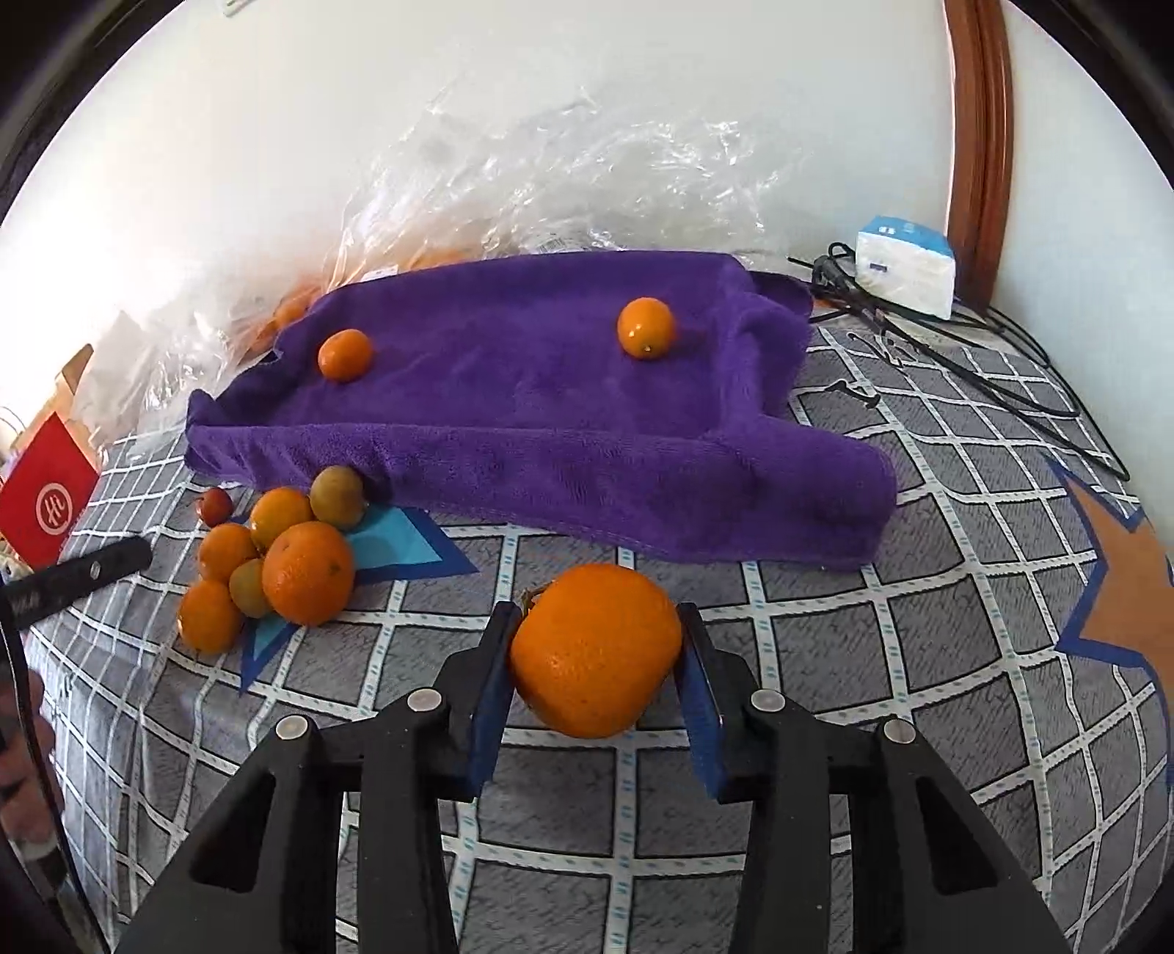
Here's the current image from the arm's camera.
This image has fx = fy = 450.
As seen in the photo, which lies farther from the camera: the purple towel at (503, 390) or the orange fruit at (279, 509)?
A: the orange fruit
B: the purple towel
B
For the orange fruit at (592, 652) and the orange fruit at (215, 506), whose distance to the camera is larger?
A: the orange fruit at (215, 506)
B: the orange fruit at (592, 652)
A
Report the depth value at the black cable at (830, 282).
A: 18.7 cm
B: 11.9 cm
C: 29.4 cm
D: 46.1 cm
C
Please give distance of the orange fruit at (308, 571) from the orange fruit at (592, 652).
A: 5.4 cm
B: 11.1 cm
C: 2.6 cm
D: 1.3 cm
B
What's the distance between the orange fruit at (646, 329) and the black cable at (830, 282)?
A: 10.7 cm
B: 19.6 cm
B
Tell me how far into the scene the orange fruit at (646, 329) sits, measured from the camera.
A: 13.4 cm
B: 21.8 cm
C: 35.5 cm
B
